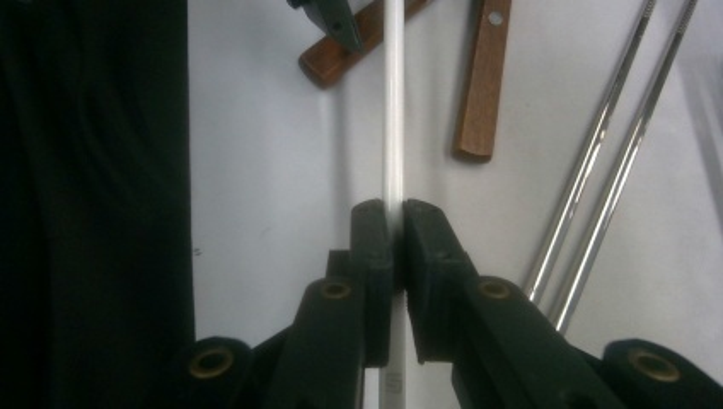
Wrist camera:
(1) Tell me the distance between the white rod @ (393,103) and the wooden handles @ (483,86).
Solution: ~6.7 cm
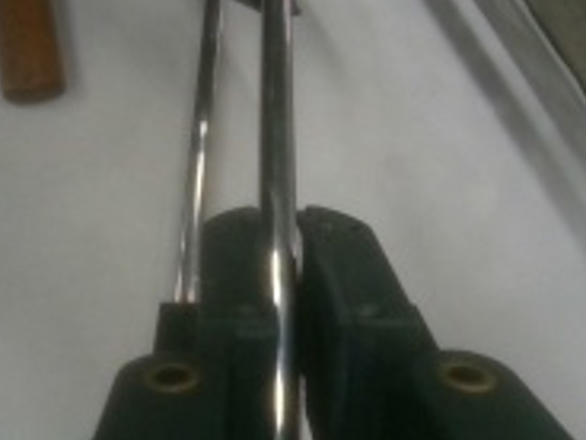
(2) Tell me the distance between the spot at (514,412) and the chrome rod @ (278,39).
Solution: ~9.6 cm
